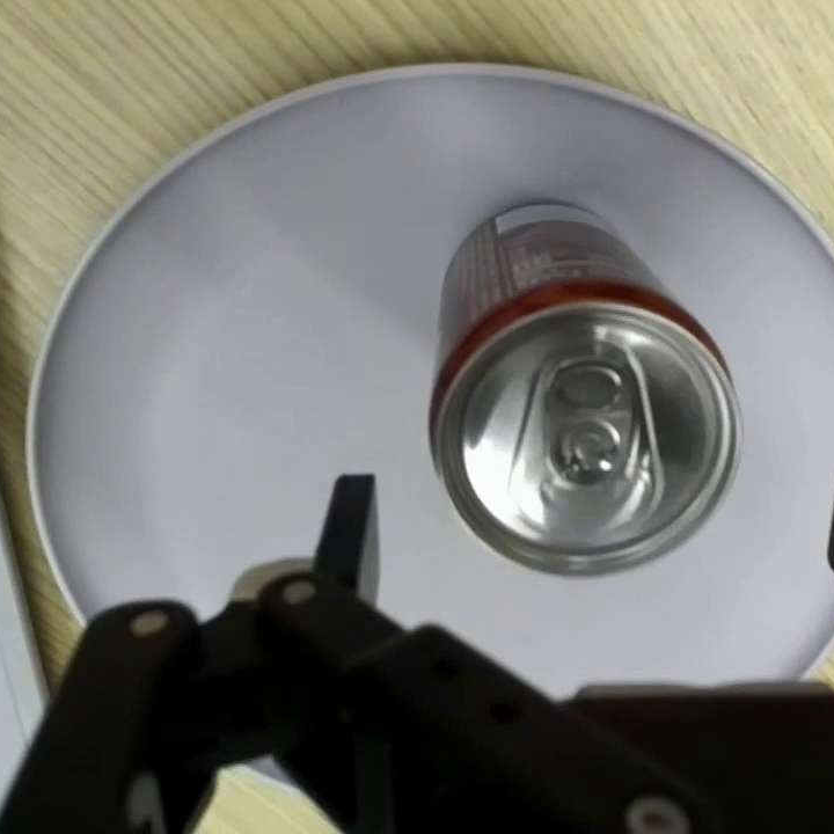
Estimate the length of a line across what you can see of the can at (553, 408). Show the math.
True size ≈ 5.3 cm
Endpoints: (452, 503), (671, 299)
Size in the image = √((671 - 452)² + (503 - 299)²) = 299 px
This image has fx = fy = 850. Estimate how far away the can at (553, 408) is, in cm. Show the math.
Distance = focal length × true size / size in the image = 850 × 5.3 / 299 = 15.1 cm
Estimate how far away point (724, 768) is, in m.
0.083
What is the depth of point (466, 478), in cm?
15.4
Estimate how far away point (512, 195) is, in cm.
23.4
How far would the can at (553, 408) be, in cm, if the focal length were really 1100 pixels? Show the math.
Distance = focal length × true size / size in the image = 1100 × 5.3 / 299 = 19.5 cm
